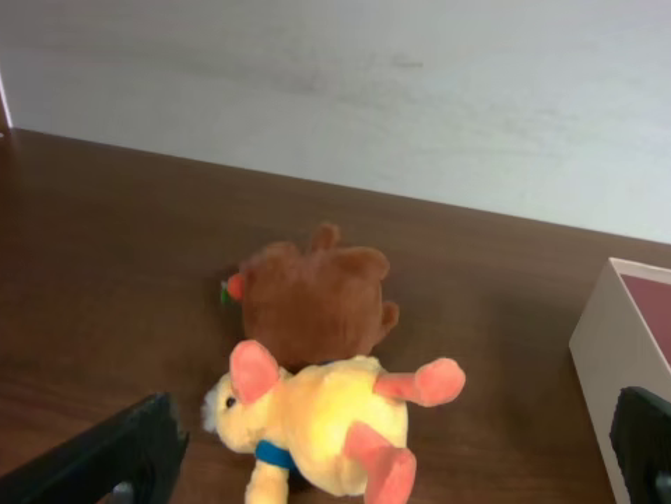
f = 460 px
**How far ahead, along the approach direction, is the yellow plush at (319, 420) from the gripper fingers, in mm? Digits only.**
90

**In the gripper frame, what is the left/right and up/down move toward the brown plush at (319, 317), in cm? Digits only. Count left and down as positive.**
5.2, 9.2

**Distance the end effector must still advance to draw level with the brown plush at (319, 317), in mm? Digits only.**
170

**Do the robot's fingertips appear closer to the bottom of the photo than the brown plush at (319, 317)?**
yes

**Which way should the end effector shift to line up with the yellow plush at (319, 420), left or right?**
left

